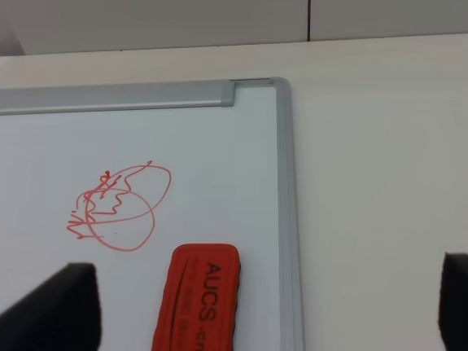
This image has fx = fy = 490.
Horizontally, the eraser is offset from the gripper to the left.
The along-axis distance from the fingertips to the eraser works out to 0.22 m.
In my own camera frame, to point at the eraser I have to go down.
